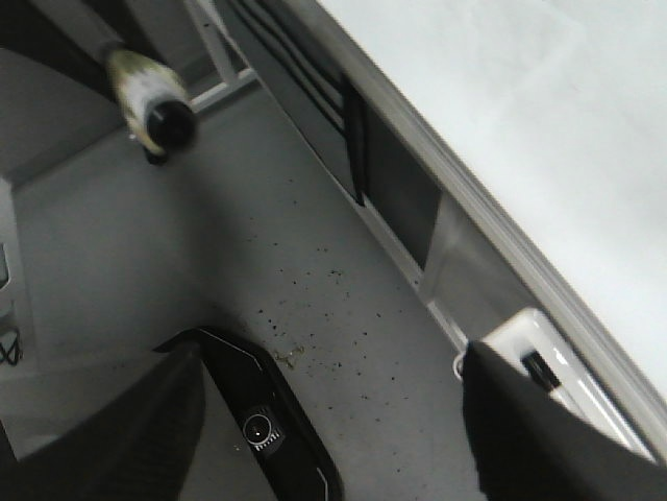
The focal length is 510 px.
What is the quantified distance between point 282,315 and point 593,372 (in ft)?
2.944

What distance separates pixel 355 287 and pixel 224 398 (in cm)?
37.1

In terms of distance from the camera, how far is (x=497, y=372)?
0.322 ft

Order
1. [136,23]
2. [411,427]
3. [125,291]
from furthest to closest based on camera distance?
1. [125,291]
2. [411,427]
3. [136,23]

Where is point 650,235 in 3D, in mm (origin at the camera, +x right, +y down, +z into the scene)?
(145, -2, 238)

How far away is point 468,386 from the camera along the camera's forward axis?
10.6 centimetres

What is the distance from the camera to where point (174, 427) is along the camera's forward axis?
0.092 metres

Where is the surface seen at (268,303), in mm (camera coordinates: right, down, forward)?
(-154, 141, 1135)

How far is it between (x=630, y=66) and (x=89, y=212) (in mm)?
1298

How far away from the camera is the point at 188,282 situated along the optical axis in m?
1.185

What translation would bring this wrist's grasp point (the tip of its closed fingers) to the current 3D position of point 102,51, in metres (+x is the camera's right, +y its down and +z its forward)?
(-0.087, -0.101, 0.072)

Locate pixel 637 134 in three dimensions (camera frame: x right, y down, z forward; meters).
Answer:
(0.137, -0.048, 0.235)

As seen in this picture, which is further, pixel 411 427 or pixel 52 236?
pixel 52 236

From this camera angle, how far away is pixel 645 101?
9.05 inches

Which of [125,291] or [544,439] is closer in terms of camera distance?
[544,439]

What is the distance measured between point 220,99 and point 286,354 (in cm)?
68.6

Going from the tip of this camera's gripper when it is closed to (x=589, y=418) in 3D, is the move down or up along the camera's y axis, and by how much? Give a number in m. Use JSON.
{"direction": "down", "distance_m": 0.101}

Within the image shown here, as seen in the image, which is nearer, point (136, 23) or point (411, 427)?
point (136, 23)

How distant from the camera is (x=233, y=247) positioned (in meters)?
1.200

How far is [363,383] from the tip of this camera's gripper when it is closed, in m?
0.968

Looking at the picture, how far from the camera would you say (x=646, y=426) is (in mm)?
251

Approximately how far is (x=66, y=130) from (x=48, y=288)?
1.292 feet

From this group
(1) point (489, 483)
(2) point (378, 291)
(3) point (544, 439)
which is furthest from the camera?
(2) point (378, 291)

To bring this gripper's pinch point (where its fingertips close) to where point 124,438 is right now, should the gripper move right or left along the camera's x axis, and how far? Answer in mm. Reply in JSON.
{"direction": "left", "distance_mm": 31}

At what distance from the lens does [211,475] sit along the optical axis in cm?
70.8

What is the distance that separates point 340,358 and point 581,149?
34.49 inches

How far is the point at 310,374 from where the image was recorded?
106.5 cm
